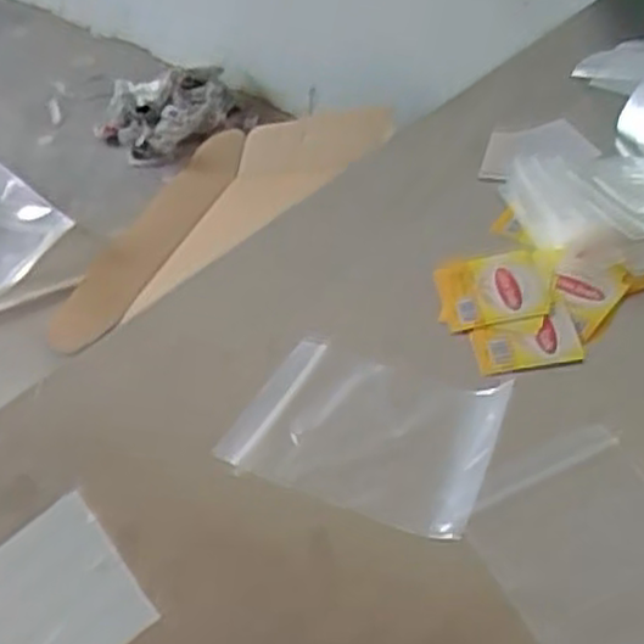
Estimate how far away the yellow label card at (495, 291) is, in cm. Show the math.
Endpoints: (438, 297), (555, 277)
True size ~ 5.2 cm
Size in pixels = sqrt((555 - 438)**2 + (297 - 277)**2) = 119 px
Focal length ~ 920 px
Depth = focal length * true size / size in pixels = 920 * 5.2 / 119 = 40.2 cm
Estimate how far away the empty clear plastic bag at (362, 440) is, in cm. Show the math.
Endpoints: (254, 396), (486, 474)
True size ~ 9.2 cm
Size in pixels = sqrt((486 - 254)**2 + (474 - 396)**2) = 245 px
Depth = focal length * true size / size in pixels = 920 * 9.2 / 245 = 34.5 cm
